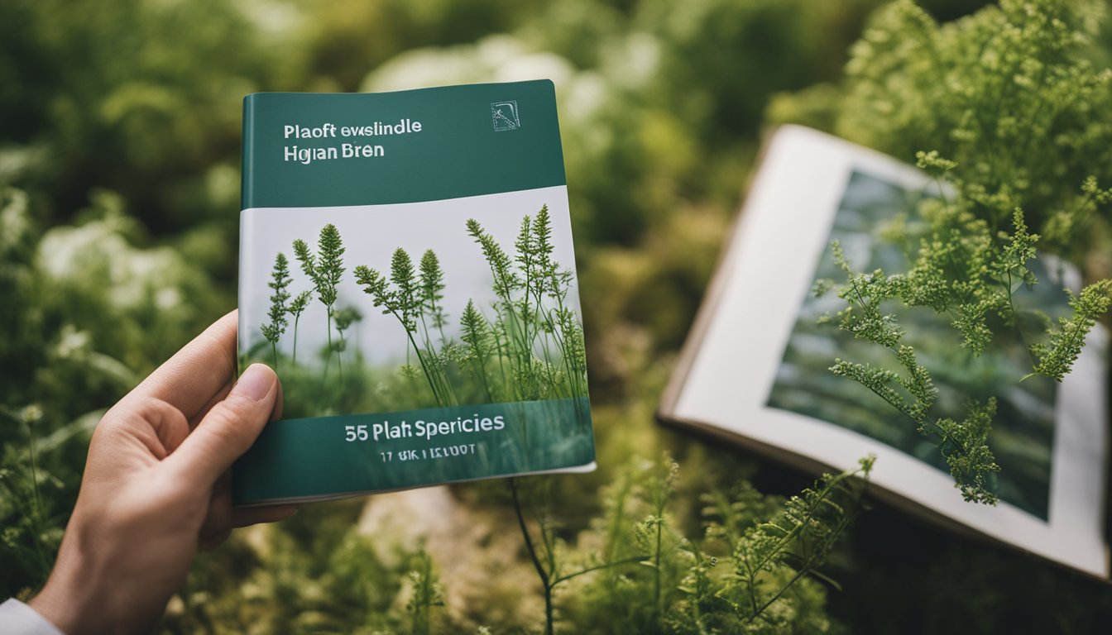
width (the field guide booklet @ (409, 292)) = 15 cm.
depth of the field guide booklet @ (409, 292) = 34 cm.
